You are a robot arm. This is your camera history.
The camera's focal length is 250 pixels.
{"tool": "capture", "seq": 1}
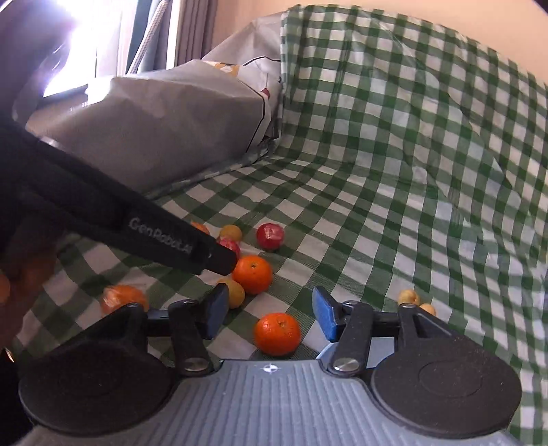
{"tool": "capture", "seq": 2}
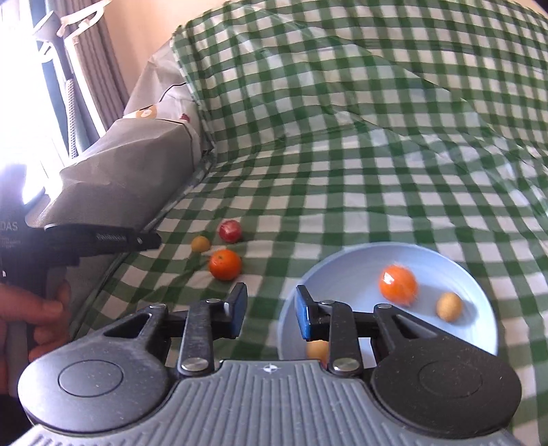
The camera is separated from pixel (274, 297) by 27.2 cm.
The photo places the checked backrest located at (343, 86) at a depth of 48.0 cm.
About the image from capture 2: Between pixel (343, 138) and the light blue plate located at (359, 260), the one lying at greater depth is pixel (343, 138).
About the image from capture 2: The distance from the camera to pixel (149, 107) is 57.2 cm.
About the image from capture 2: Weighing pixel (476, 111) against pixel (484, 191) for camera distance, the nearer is pixel (484, 191).
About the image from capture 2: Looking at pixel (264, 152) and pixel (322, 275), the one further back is pixel (264, 152).
